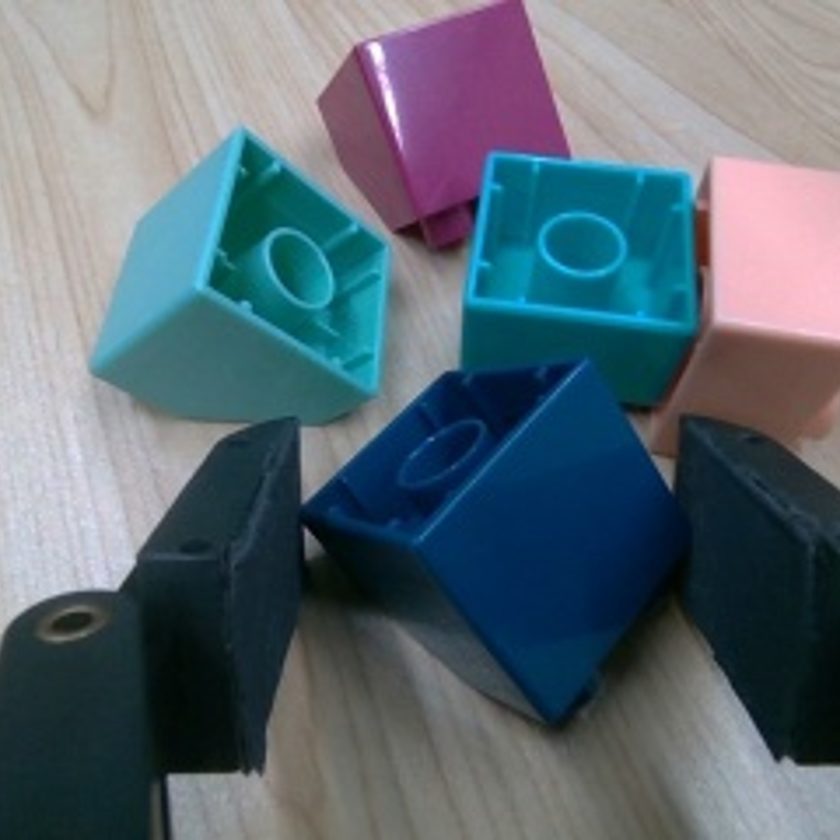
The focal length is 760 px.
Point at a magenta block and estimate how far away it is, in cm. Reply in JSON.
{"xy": [439, 106], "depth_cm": 12.4}
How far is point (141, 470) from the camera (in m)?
0.12
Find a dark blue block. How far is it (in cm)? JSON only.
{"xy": [509, 526], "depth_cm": 7.2}
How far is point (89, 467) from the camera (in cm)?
11.5
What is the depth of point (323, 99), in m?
0.14
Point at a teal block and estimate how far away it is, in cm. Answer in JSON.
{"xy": [579, 278], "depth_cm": 10.5}
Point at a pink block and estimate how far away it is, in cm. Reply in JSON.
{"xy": [778, 292], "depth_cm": 9.4}
